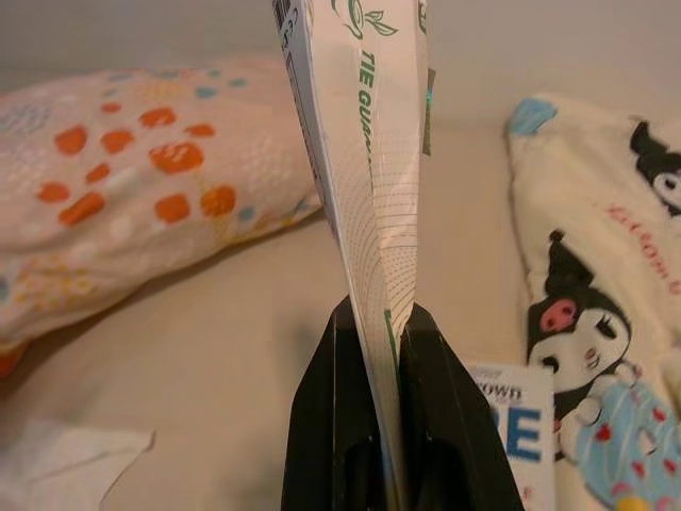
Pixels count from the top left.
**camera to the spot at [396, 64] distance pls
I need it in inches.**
Roughly 4.7in

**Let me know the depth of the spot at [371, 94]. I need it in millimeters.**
Roughly 112mm

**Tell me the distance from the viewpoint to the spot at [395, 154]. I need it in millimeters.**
Roughly 110mm

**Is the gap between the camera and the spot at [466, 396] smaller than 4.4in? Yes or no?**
Yes

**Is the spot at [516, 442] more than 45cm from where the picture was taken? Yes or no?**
No

